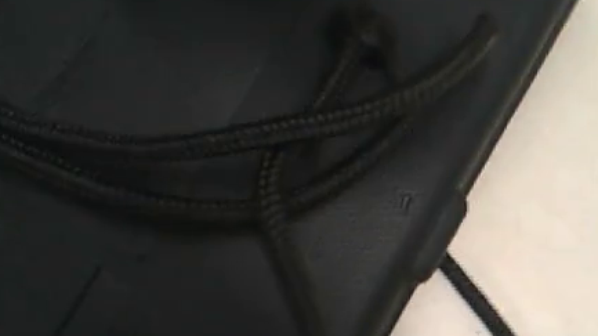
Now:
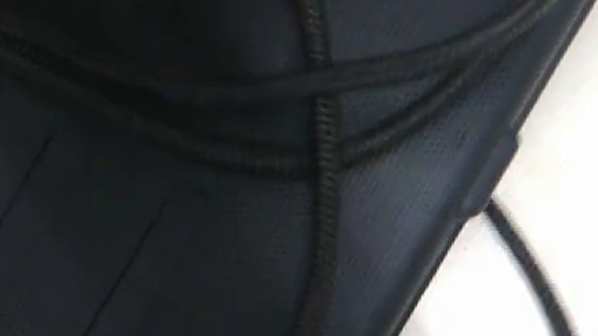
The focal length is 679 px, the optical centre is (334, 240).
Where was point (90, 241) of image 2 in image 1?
[20, 311]
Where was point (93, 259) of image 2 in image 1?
[23, 331]
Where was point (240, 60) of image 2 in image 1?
[179, 112]
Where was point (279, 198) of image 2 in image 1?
[224, 256]
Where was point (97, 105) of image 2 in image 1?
[26, 166]
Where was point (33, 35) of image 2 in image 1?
out of view
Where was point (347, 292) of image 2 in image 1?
out of view
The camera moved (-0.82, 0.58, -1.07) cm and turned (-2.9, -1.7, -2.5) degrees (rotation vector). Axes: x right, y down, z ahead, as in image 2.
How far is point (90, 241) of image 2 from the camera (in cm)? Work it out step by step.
Same point in image 1: (20, 311)
Lens distortion: small
With the camera's turn undone = (20, 311) rotated by (2.9, 1.7, 2.5) degrees = (43, 263)
Disparity in x = 43 - 90 = -47 px
Pixels from centre = 43 - 334 = -291 px
Depth = (focal length × move right - pixels from centre × move ahead) / disparity = (679 × (-0.82) - (-291) × (-1.07)) / (-47) = (-556.78 - 311.37) / (-47) = -868.15 / (-47) = 18.5 cm
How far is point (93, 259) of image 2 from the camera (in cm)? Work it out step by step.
Same point in image 1: (23, 331)
Lens distortion: small
With the camera's turn undone = (23, 331) rotated by (2.9, 1.7, 2.5) degrees = (46, 282)
Disparity in x = 46 - 93 = -47 px
Pixels from centre = 46 - 334 = -288 px
Depth = (focal length × move right - pixels from centre × move ahead) / disparity = (679 × (-0.82) - (-288) × (-1.07)) / (-47) = (-556.78 - 308.16) / (-47) = -864.94 / (-47) = 18.4 cm
